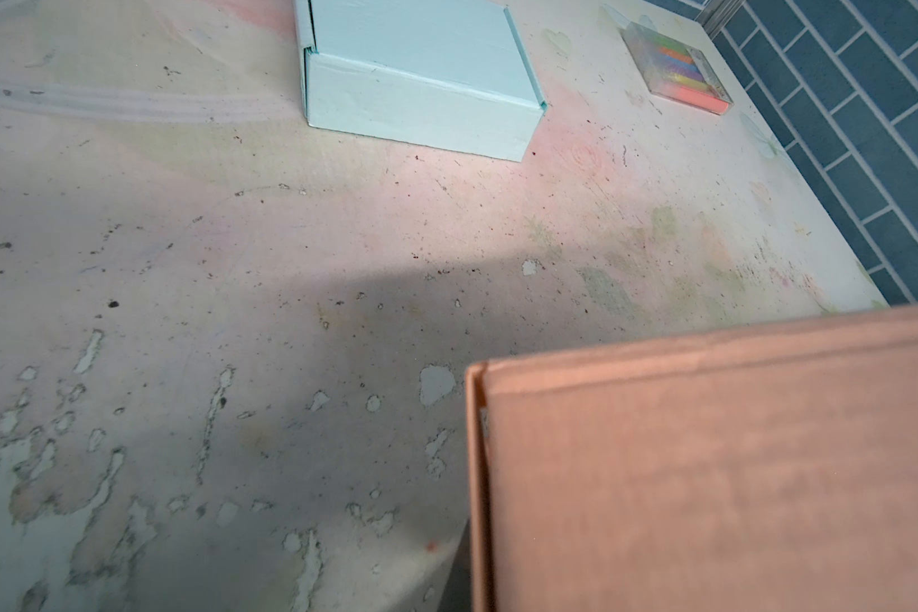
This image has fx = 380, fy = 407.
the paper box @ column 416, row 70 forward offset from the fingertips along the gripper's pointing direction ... 0.196 m.
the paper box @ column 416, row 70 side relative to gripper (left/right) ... Left.
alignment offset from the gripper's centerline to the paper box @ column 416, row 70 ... 0.042 m left / 0.107 m up.
